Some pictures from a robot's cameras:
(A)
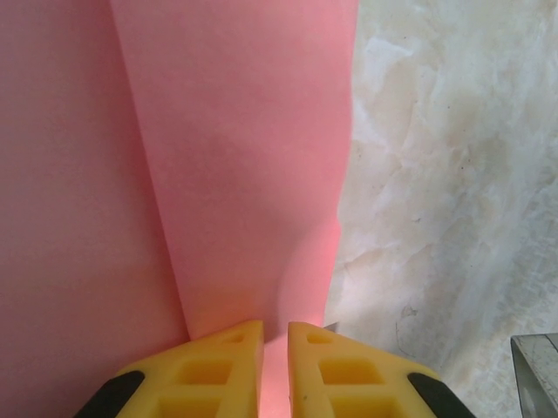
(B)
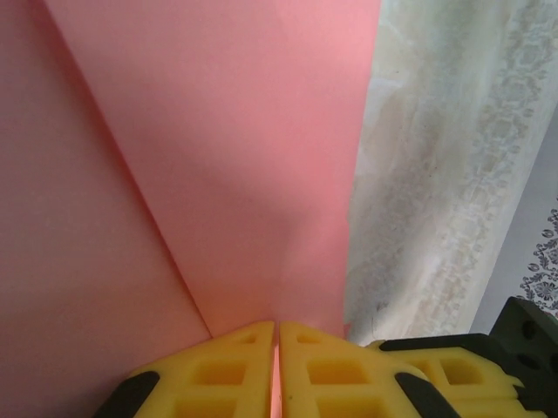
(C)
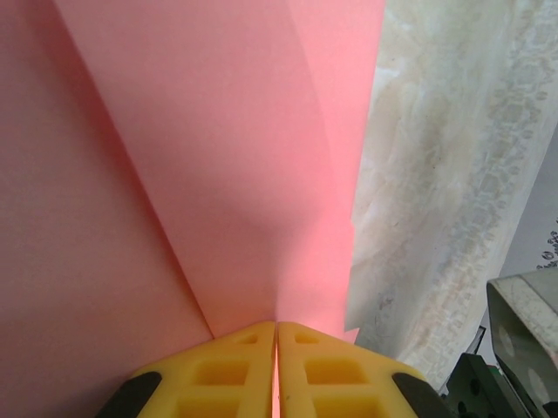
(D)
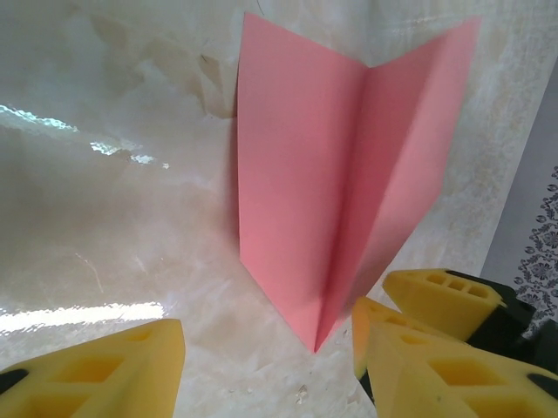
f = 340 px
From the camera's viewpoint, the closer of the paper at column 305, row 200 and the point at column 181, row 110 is the point at column 181, row 110.
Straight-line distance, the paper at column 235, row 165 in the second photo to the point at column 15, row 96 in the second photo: 36 millimetres.
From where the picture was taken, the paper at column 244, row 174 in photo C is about 68 millimetres away.
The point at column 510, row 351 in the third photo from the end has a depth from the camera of 108 millimetres.
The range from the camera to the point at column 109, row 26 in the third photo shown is 42 millimetres.
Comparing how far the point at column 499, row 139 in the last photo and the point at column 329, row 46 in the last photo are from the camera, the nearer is the point at column 329, row 46 in the last photo.
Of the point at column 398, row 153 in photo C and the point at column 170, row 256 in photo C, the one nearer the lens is the point at column 170, row 256 in photo C.
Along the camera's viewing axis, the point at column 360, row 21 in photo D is 183 millimetres out.
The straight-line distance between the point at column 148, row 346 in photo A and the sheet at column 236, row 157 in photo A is 46 millimetres.
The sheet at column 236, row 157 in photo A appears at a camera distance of 76 millimetres.
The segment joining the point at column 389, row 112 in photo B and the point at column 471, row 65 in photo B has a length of 75 millimetres.
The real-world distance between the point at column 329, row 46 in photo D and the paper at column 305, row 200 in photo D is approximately 80 millimetres.
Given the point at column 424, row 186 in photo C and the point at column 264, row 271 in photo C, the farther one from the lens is the point at column 424, row 186 in photo C.
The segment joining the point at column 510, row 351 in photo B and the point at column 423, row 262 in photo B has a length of 89 millimetres.
